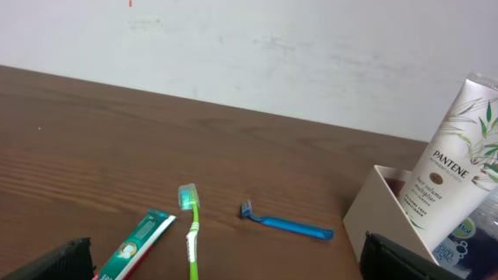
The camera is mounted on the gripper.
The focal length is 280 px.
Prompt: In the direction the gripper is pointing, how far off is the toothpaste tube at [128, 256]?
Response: About 11cm along the axis.

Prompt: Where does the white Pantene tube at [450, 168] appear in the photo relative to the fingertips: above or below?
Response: In the photo, the white Pantene tube at [450, 168] is above the fingertips.

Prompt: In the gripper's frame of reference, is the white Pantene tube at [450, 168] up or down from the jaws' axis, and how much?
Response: Move the gripper 4cm down.

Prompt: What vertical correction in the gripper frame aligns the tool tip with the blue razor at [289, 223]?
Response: You'd move 15cm down.

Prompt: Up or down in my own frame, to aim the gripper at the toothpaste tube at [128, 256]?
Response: It's down.

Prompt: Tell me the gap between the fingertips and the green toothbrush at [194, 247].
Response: 20cm.

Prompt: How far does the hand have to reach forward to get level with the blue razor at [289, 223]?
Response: About 19cm.

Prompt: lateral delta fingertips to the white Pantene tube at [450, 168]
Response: About 19cm right, I think.

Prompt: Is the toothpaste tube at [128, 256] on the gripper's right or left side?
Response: Confirmed: left.

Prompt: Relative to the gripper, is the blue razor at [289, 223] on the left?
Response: no

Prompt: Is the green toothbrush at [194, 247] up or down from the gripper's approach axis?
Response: It's down in the gripper's frame.

